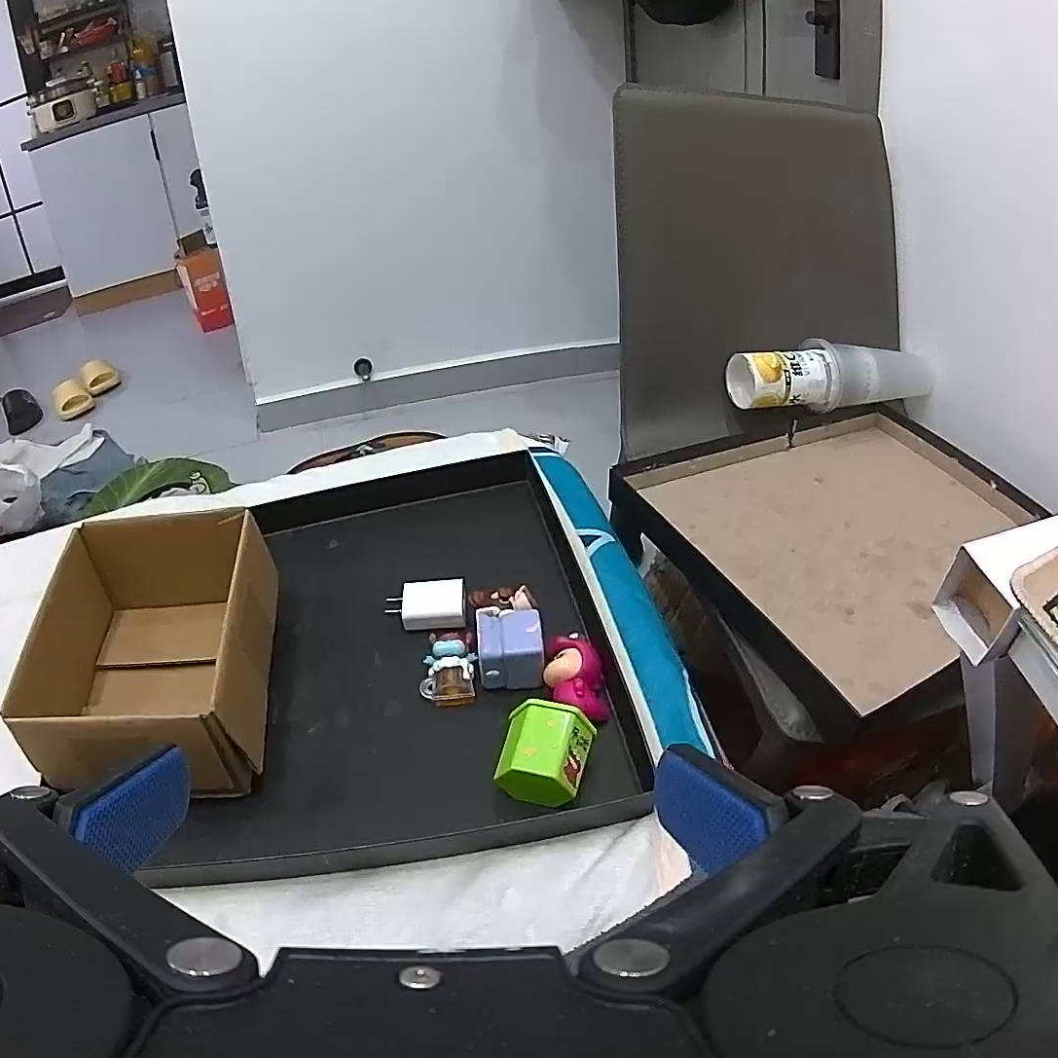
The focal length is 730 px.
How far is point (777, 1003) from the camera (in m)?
0.047
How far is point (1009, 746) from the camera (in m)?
0.333
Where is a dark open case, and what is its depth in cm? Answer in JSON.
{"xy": [829, 553], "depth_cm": 59.0}
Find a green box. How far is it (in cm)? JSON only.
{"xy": [546, 753], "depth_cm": 41.6}
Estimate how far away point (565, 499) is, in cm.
64.6
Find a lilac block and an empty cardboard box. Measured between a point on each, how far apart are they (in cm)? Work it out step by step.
Lilac block: pixel (511, 651), depth ≈ 48.3 cm
Empty cardboard box: pixel (145, 647), depth ≈ 56.8 cm
Difference across the image ≈ 28.8 cm
Depth difference = 56.8 − 48.3 = 8.5 cm
Straight-line distance = √(difference across the image² + depth difference²) = √(28.8² + 8.5²) = 30.0 cm
